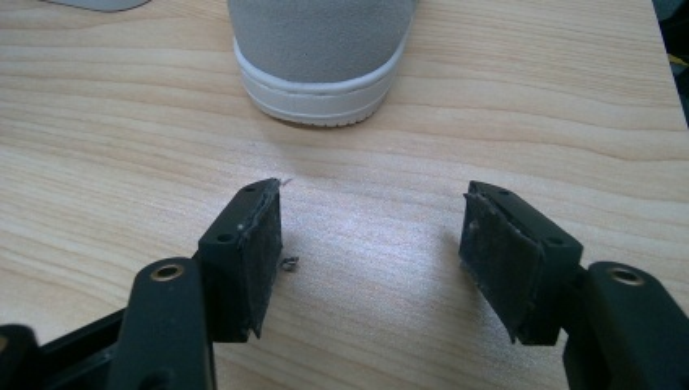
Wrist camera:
How far from the camera would you say the spot at pixel (642, 166) is, in millimeters? No need to be exact.
Answer:
125 mm
Which is closest to the camera between the spot at pixel (223, 356) and the spot at pixel (387, 181)?
Answer:
the spot at pixel (223, 356)
Guess how far the spot at pixel (405, 316) is from the lens. Report lengths in millimeters. No need to be exact.
Answer:
98 mm
The spot at pixel (603, 182) is how far from the camera, in millimeters? No need to be exact.
Answer:
121 mm
